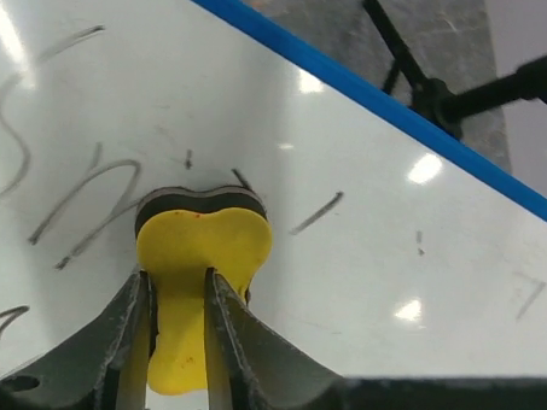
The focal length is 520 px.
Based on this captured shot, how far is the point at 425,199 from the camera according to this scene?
17.7cm

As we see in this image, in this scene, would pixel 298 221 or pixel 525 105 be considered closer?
pixel 298 221

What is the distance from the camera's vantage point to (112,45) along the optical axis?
124 mm

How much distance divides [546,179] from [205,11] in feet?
1.416

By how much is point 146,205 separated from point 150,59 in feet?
0.127

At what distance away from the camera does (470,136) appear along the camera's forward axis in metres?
0.438

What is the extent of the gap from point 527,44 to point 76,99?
0.464 metres

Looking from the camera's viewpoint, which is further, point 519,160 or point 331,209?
point 519,160

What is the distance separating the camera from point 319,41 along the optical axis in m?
0.367

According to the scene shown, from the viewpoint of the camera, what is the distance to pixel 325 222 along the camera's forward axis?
170 millimetres

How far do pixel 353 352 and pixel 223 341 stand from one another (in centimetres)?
11.7

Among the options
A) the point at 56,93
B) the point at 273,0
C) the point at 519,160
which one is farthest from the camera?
the point at 519,160

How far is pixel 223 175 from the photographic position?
15.0 cm

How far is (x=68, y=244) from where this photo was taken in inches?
5.78

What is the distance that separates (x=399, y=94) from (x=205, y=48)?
0.270 m

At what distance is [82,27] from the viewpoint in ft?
0.399

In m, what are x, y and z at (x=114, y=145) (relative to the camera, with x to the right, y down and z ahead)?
(-0.043, -0.016, 0.136)

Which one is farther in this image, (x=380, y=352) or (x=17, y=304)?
(x=380, y=352)

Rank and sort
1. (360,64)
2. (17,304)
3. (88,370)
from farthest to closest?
1. (360,64)
2. (17,304)
3. (88,370)

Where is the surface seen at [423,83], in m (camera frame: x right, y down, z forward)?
(0.085, -0.070, 0.326)

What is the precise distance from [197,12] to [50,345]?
116 millimetres

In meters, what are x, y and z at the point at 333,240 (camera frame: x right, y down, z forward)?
(0.019, 0.012, 0.174)

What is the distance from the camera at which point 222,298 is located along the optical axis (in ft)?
0.387
